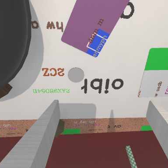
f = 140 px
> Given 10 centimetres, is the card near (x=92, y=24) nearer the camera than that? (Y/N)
N
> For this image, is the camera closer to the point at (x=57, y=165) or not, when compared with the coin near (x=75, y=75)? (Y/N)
N
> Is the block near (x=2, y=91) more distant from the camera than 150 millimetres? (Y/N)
Y
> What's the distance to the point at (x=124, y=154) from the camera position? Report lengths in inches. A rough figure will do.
about 76 inches
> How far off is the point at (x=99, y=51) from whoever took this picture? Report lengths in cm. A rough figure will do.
about 19 centimetres
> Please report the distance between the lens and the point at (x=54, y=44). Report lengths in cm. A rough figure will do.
about 18 centimetres
